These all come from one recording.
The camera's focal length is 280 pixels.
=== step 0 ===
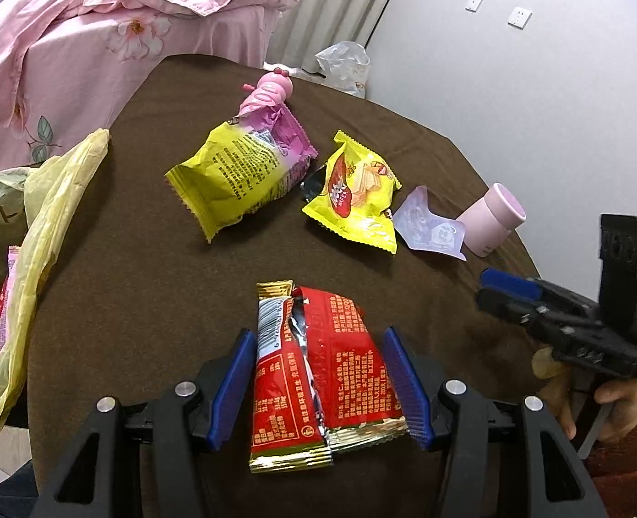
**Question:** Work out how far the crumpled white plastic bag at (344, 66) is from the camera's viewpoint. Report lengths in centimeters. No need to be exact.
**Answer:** Approx. 138 cm

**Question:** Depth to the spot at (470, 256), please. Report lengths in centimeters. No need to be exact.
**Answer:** Approx. 26 cm

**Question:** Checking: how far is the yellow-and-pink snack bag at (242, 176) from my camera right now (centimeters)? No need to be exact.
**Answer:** Approx. 14 cm

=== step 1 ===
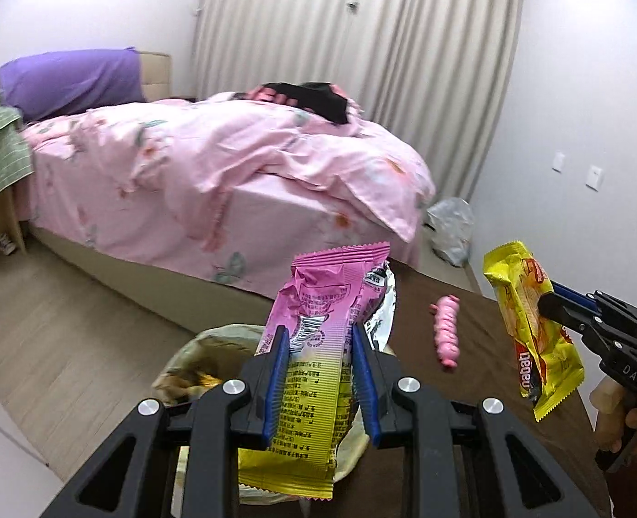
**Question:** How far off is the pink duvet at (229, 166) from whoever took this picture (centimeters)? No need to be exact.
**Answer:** Approx. 56 cm

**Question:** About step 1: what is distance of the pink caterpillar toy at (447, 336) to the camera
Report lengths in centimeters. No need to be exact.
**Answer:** Approx. 38 cm

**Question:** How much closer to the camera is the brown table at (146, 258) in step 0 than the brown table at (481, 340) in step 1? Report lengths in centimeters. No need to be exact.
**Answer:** 30 cm

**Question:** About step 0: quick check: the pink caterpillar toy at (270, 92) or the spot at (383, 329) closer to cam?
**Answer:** The spot at (383, 329)

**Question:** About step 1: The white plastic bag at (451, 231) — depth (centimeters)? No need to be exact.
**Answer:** Approx. 178 cm

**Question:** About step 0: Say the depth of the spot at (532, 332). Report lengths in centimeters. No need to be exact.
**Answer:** Approx. 13 cm

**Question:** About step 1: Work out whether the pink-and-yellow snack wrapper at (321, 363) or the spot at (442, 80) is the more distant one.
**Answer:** The spot at (442, 80)

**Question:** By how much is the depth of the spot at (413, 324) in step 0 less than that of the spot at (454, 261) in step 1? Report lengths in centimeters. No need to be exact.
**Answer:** 164 cm

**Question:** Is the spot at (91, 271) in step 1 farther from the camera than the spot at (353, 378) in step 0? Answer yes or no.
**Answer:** Yes

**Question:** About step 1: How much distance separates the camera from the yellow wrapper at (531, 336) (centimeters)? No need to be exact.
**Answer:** Approx. 14 cm

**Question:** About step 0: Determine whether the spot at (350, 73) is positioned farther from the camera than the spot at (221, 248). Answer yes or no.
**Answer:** Yes

